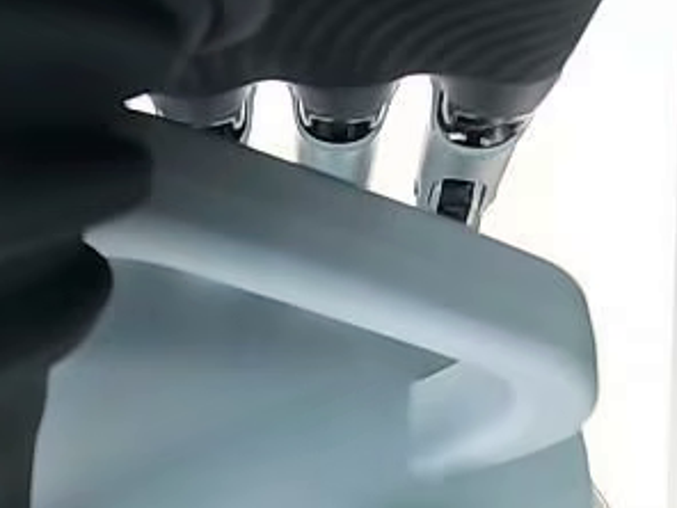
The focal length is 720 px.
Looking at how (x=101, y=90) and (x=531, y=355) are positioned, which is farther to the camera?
(x=531, y=355)

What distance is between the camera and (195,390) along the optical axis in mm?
104

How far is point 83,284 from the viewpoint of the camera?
0.060 m

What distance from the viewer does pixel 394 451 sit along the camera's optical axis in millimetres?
110

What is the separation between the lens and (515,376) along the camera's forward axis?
0.288 ft

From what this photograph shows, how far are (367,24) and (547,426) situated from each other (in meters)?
0.054

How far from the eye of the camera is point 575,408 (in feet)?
0.294

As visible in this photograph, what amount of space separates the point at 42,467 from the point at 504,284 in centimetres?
6.9

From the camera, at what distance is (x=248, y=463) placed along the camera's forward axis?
0.345 feet

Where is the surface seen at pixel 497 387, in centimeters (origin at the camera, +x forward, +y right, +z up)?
(9.6, 2.1, -1.8)

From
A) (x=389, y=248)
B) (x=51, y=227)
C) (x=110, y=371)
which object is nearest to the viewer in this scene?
(x=51, y=227)

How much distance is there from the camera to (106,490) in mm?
101

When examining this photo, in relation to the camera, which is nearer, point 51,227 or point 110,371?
point 51,227

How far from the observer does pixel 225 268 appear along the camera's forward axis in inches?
2.85

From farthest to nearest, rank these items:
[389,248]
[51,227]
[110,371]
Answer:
[110,371] > [389,248] > [51,227]

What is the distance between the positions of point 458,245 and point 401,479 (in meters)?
0.045

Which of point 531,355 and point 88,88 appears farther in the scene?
point 531,355

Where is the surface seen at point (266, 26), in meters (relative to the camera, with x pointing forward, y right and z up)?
(0.076, -0.007, 0.022)

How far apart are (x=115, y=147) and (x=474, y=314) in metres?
0.043

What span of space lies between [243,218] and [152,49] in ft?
0.061

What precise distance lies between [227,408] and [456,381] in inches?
1.33

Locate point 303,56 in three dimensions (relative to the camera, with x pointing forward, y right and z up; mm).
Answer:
(83, -4, 21)

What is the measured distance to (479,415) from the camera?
0.333 feet
